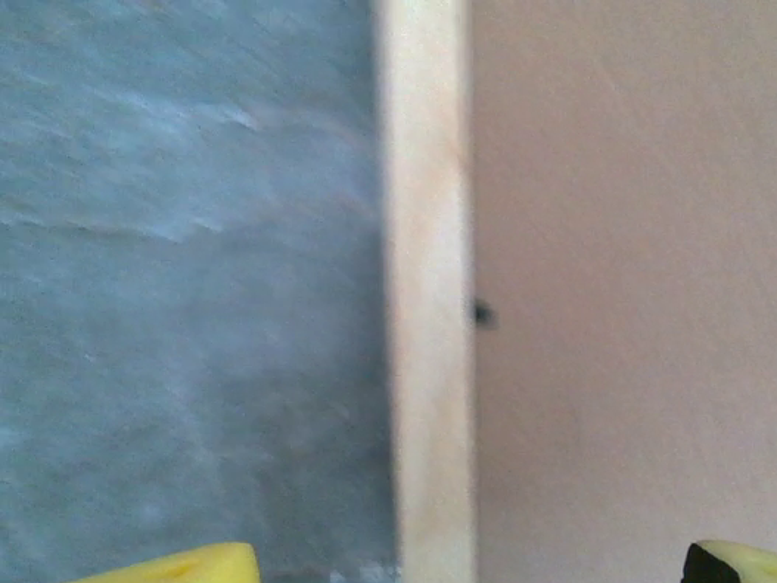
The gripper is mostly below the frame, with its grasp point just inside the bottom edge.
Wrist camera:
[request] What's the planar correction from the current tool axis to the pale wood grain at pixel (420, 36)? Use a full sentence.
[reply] To center the pale wood grain at pixel (420, 36) on the tool axis, the gripper moves 1.1 cm left and 7.9 cm up.
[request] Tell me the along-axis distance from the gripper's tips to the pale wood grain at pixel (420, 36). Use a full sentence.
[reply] In the gripper's forward direction, the gap from the tips to the pale wood grain at pixel (420, 36) measures 6.0 cm.
